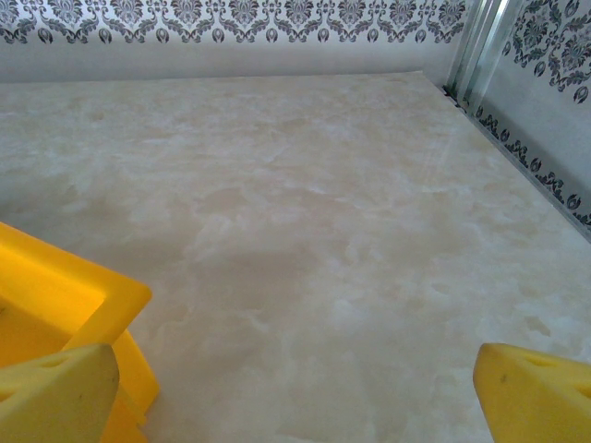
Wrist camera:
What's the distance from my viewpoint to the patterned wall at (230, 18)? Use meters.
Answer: Roughly 0.392 metres
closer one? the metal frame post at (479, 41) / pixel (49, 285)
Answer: Pixel (49, 285)
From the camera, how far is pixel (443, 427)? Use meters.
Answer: Roughly 0.164 metres
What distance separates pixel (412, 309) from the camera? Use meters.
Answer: Roughly 0.209 metres
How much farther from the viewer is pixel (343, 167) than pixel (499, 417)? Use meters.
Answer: Roughly 0.220 metres
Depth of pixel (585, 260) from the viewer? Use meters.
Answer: Roughly 0.242 metres
